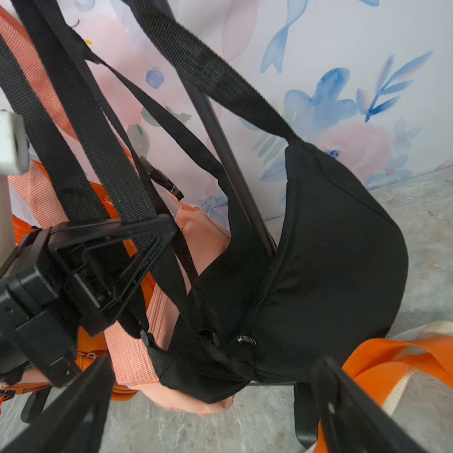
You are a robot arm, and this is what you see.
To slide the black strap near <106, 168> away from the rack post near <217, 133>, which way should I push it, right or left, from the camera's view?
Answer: Left.
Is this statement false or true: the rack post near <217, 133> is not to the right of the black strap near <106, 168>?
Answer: False.
